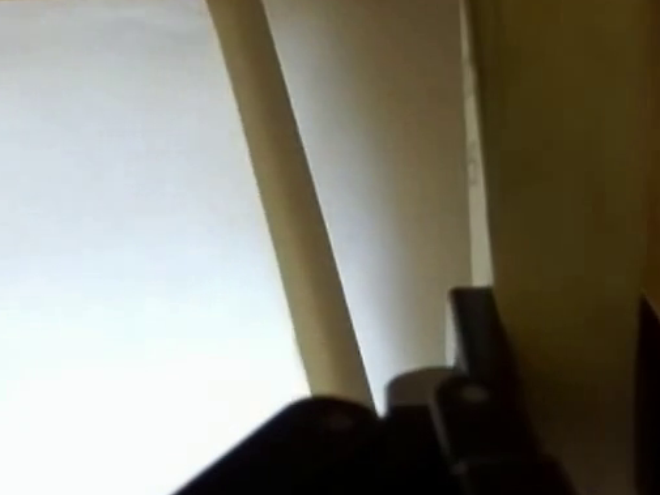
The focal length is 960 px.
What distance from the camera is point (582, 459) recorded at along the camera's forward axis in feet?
0.481

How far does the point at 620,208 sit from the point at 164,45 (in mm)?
279

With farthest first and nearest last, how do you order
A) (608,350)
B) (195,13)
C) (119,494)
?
1. (195,13)
2. (119,494)
3. (608,350)

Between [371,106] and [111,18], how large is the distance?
11.1 centimetres

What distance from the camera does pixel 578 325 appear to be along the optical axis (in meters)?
0.142

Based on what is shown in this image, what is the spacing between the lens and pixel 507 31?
0.128 meters

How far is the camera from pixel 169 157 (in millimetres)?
371

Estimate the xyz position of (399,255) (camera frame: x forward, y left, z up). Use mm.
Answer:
(395, -29, -3)

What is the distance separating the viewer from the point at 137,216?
361 mm

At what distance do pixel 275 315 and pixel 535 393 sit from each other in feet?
0.759

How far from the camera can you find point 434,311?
0.396 m

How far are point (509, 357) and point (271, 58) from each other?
0.889 feet

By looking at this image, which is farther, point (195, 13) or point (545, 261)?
point (195, 13)

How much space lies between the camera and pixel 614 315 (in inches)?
5.53

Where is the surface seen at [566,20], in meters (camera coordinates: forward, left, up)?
(0.126, -0.032, 0.030)

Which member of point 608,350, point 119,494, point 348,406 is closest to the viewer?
point 348,406

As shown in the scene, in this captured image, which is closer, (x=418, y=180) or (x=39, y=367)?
(x=39, y=367)

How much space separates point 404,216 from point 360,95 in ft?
0.180

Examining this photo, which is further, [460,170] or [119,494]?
[460,170]

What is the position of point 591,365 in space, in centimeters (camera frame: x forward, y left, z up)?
(14.3, -4.0, -1.8)

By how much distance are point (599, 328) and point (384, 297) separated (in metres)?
0.248

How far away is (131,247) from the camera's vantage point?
0.357m

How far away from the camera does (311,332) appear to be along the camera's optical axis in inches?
14.50
